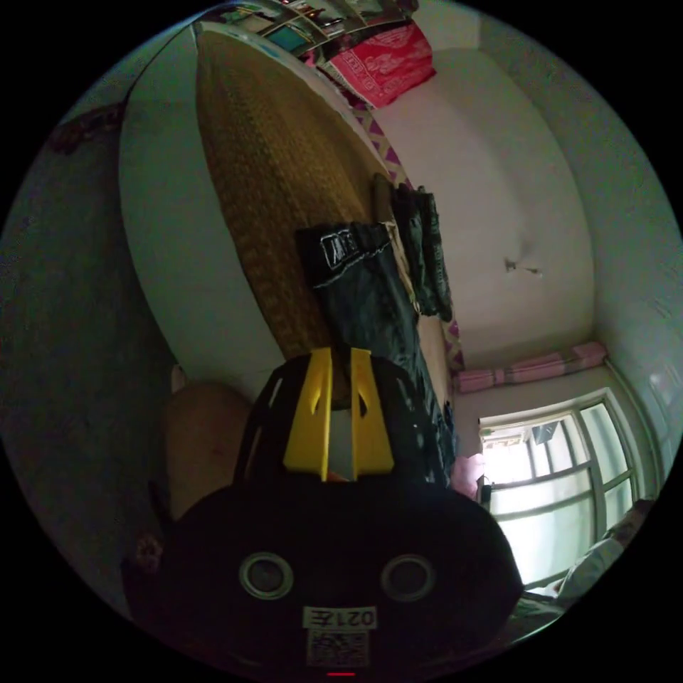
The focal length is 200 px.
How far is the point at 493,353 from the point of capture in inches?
97.34

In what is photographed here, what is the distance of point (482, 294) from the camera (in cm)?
217.5

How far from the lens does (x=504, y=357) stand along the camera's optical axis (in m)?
2.430

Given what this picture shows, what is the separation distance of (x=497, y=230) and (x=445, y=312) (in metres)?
2.093

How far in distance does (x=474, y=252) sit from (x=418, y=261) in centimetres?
212.3

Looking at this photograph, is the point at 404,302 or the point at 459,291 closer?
the point at 404,302

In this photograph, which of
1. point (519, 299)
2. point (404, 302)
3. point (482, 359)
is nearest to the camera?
point (404, 302)

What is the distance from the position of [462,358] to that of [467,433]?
3.699 feet

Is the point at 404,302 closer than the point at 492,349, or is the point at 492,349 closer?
the point at 404,302

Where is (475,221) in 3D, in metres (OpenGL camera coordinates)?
(1.501, 1.463, -1.752)

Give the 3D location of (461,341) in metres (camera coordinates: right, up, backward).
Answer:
(1.672, 0.102, -2.621)

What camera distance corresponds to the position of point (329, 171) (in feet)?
0.921

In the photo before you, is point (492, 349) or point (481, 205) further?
point (492, 349)

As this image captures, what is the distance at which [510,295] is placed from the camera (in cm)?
199.6

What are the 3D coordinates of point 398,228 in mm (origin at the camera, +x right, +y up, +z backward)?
(148, 337, -496)

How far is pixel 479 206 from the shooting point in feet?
5.350

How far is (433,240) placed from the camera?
509mm

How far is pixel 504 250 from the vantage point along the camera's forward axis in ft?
5.776

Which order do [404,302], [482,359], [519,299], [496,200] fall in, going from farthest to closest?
1. [482,359]
2. [519,299]
3. [496,200]
4. [404,302]

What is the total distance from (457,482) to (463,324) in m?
1.976

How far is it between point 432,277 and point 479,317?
7.601 ft

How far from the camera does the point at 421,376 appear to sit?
641 mm

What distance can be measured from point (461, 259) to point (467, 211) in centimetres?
58.9
